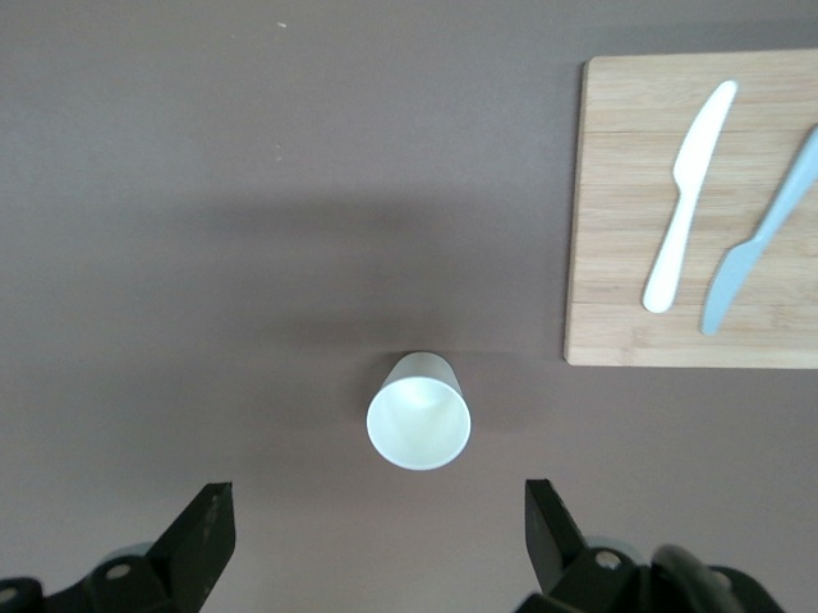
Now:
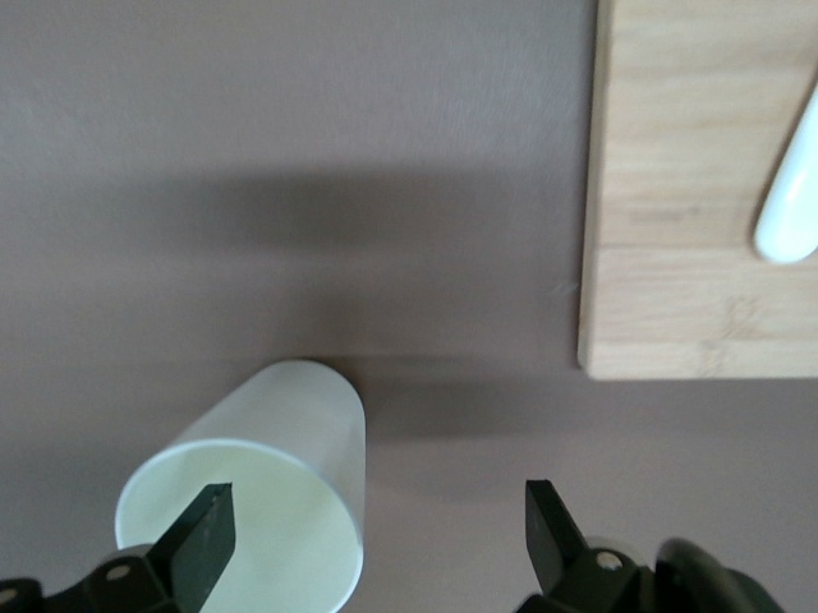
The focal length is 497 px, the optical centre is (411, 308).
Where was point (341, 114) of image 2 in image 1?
[455, 237]
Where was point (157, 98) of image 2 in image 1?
[370, 226]
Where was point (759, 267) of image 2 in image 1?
[647, 314]
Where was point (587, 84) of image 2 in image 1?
[569, 228]
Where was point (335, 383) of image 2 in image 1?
[444, 363]
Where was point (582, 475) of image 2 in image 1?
[565, 417]
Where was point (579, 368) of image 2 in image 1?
[564, 359]
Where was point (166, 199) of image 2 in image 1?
[367, 271]
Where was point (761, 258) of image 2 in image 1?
[647, 310]
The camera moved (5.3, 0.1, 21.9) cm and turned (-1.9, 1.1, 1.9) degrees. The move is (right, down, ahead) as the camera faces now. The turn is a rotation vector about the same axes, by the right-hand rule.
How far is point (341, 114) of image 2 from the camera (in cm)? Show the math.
Same point in image 1: (455, 237)
Lens distortion: small
With the camera's turn undone = (455, 237) rotated by (1.9, -1.1, -1.9) degrees = (443, 219)
Shift in y = 219 − 114 = 105 px
Pixels from centre = 219 − 308 = -89 px
Depth = (focal length × move down − pixels from centre × move ahead) / shift = (497 × 0.1 − (-89) × 21.9) / 105 = (49.7 − (-1949.1)) / 105 = 1998.8 / 105 = 19.0 cm
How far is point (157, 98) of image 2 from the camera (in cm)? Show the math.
Same point in image 1: (370, 226)
Lens distortion: small
With the camera's turn undone = (370, 226) rotated by (1.9, -1.1, -1.9) degrees = (357, 210)
Shift in x = 357 − 157 = 200 px
Pixels from centre = 357 − 411 = -54 px
Depth = (focal length × move right − pixels from centre × move ahead) / shift = (497 × 5.3 − (-54) × 21.9) / 200 = (2634.1 − (-1182.6)) / 200 = 3816.7 / 200 = 19.1 cm
